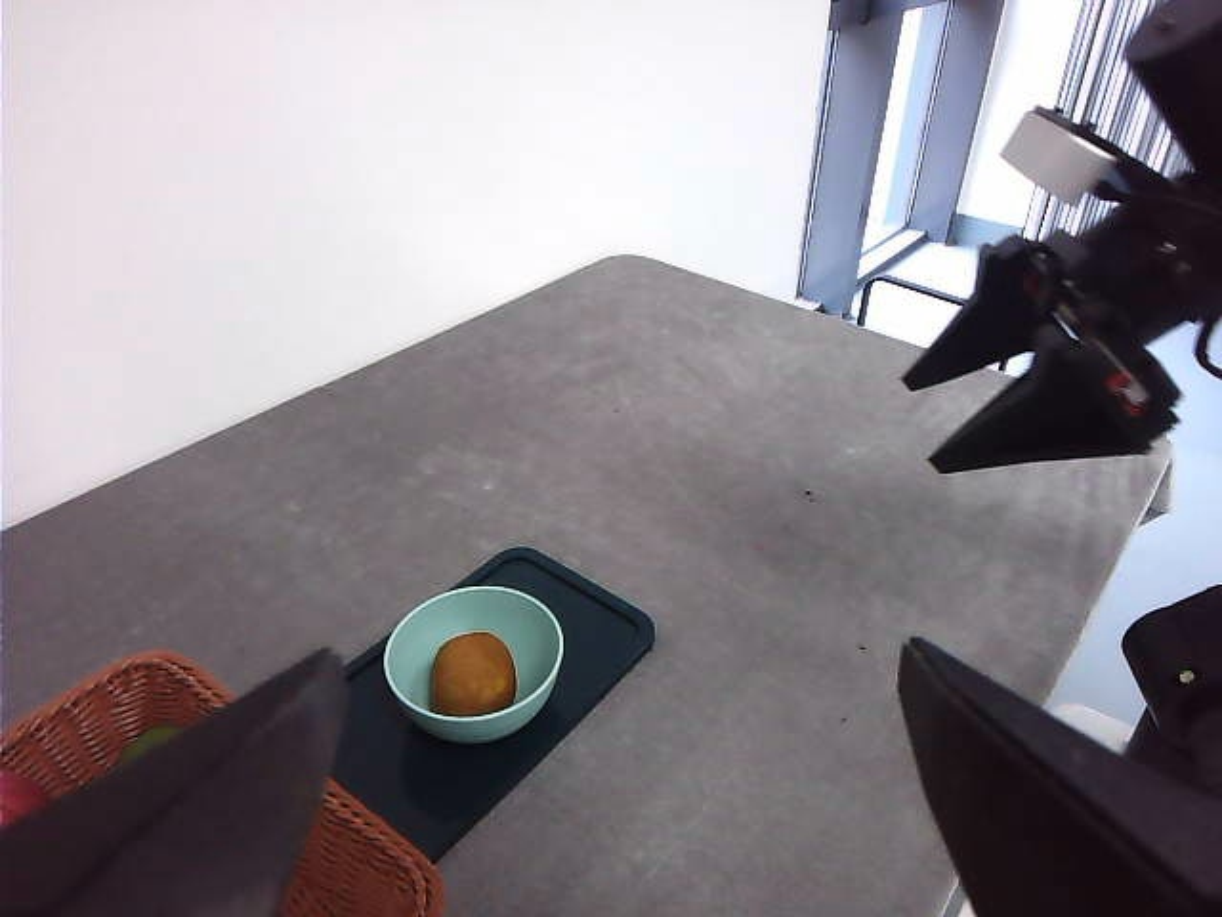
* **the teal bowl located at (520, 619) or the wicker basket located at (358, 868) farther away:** the teal bowl
